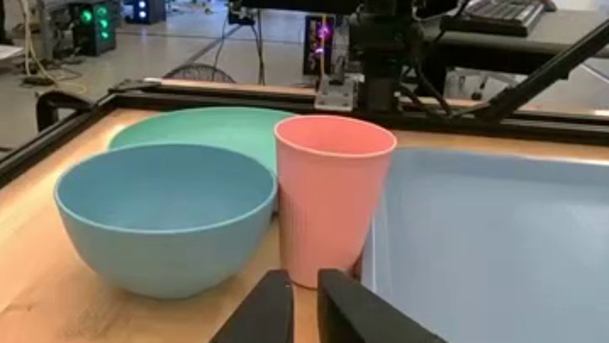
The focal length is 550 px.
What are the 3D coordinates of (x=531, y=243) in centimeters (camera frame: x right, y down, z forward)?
(19.1, 6.2, 48.5)

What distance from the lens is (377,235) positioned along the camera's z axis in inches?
18.44

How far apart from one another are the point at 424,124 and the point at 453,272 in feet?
1.155

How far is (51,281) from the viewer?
38.3 centimetres

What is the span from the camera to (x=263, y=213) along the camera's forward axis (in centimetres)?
35.0

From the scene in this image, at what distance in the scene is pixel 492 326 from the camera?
0.375 m

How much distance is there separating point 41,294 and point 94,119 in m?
0.386

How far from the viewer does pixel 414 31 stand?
2.242 ft

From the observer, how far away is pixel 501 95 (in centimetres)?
76.7

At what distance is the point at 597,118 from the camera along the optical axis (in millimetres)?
797

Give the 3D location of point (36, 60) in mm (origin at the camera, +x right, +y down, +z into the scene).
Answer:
(-2207, -917, 4333)

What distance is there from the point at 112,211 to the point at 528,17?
3.389 feet

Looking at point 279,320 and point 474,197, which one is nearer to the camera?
point 279,320

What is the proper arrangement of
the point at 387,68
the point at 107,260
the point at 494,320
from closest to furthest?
the point at 107,260 < the point at 494,320 < the point at 387,68

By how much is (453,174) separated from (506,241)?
0.140 m

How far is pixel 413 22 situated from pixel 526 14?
634 millimetres

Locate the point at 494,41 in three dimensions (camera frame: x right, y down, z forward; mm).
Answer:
(359, -247, 1101)

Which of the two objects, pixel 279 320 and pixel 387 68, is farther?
pixel 387 68

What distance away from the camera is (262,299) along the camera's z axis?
90 mm

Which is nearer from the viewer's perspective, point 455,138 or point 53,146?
point 53,146

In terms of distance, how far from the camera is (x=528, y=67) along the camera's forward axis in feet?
3.567

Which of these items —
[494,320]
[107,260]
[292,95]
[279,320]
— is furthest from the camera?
[292,95]

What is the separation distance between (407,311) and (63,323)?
9.12 inches
